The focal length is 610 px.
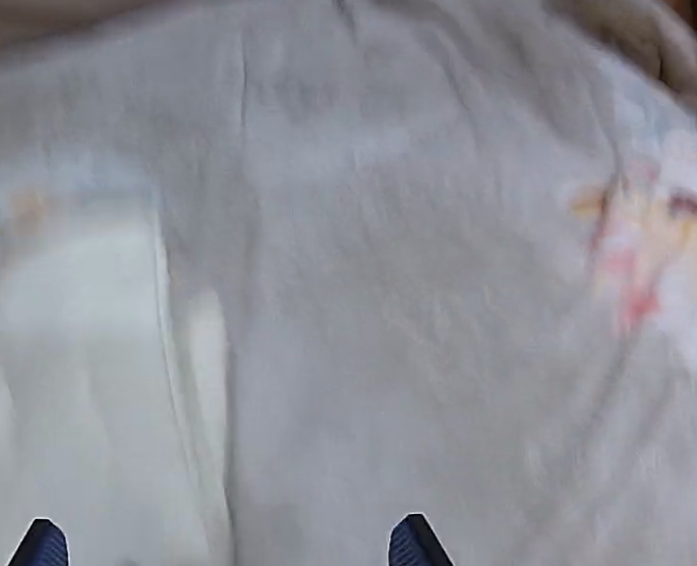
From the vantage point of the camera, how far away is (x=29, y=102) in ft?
1.50

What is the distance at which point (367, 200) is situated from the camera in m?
0.38

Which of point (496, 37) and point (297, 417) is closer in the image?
point (297, 417)

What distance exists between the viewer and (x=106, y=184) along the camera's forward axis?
398mm

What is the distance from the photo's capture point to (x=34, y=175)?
15.81 inches

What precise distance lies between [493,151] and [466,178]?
0.121 ft

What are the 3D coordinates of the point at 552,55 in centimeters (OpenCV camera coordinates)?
(16.7, -18.2, 44.4)

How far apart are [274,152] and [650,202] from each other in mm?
257

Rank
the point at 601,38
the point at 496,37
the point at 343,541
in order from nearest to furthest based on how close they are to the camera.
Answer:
the point at 343,541, the point at 496,37, the point at 601,38

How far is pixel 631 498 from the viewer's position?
0.23 m

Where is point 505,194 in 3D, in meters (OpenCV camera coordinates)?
(0.104, -0.060, 0.391)

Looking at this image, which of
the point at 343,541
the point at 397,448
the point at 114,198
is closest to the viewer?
the point at 343,541

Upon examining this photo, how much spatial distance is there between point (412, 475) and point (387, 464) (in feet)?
0.04

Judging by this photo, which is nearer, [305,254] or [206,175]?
[305,254]

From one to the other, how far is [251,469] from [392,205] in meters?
0.19

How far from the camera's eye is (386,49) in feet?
1.51

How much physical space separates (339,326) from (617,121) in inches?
11.21

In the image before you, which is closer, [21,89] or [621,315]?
[621,315]

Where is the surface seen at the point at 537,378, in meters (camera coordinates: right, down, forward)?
(0.093, 0.043, 0.284)

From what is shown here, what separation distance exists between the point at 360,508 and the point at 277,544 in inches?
1.47

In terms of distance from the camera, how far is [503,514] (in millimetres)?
234

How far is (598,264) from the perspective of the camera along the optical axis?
34.1 centimetres

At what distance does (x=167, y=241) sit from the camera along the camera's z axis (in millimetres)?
362
